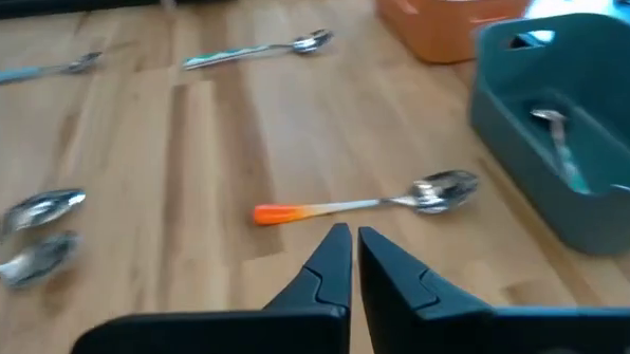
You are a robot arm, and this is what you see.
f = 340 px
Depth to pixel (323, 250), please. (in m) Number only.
0.083
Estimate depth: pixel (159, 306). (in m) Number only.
0.224
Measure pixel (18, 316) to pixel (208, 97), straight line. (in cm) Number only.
23.6
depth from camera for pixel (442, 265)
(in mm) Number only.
234
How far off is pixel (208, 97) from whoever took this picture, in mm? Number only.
366
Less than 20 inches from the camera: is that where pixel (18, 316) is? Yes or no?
yes
